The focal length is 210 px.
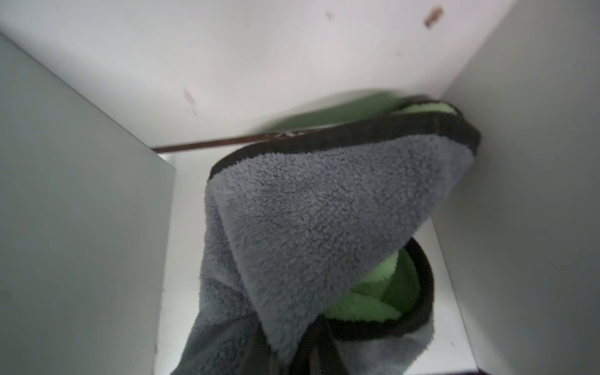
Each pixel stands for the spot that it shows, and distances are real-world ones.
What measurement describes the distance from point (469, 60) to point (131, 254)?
182 mm

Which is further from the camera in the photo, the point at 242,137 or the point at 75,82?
the point at 242,137

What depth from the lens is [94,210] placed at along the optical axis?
9.1 cm

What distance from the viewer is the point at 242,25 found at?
0.072m

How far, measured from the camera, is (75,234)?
0.081 meters

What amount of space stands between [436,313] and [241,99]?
0.155 meters

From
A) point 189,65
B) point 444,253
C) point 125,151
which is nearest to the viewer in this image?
point 189,65

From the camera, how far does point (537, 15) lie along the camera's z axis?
73 millimetres

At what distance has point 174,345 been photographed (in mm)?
124

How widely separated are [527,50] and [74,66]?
16.6 centimetres

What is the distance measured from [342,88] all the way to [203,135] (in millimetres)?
81

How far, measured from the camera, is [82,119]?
0.090 metres

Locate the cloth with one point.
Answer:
[308,227]

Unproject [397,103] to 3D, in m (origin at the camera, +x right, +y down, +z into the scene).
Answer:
(0.056, -0.041, 0.115)

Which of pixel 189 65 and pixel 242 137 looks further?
pixel 242 137

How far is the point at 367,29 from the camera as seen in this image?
77 millimetres

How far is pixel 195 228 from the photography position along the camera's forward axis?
0.145 meters

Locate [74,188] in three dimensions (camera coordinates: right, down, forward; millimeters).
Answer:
(-88, 1, 83)
